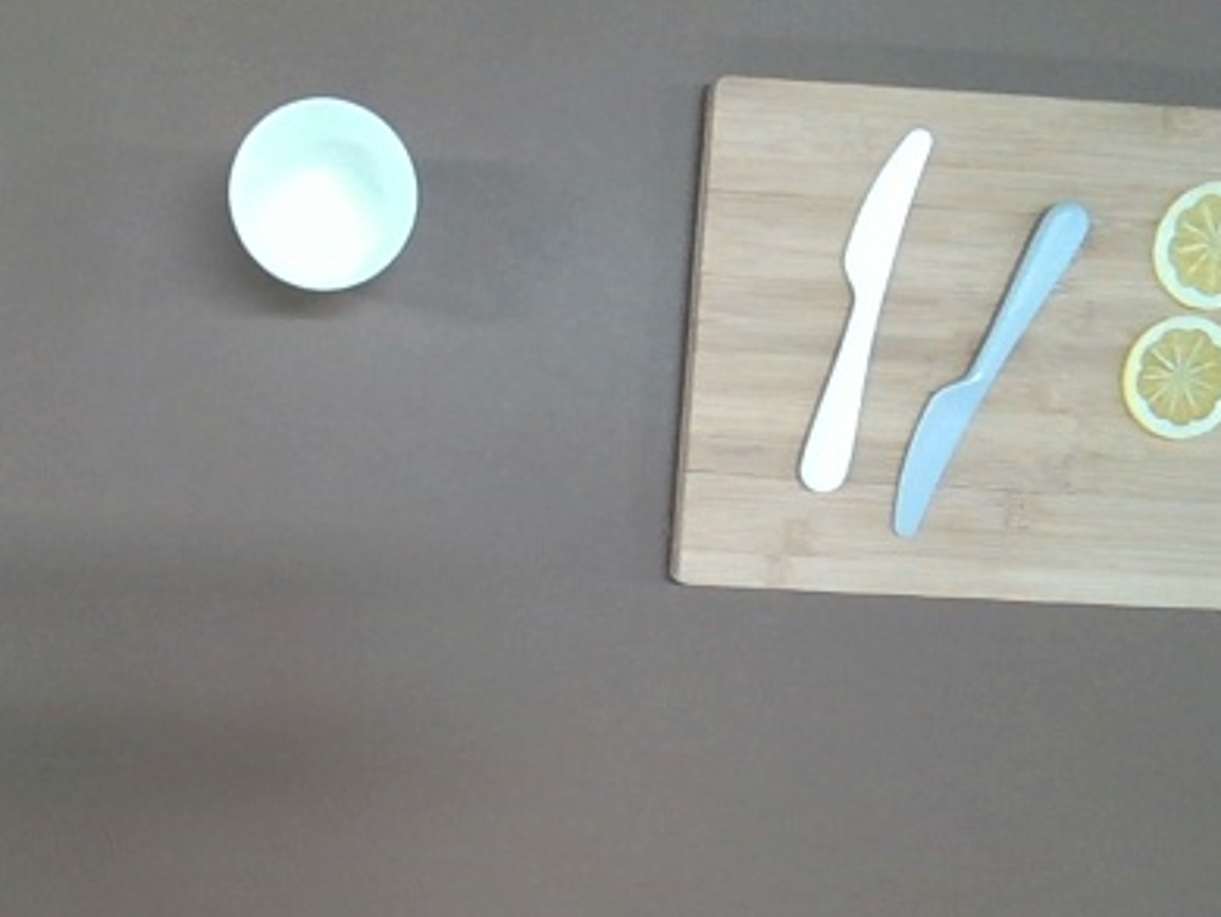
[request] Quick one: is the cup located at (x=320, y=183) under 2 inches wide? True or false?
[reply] false
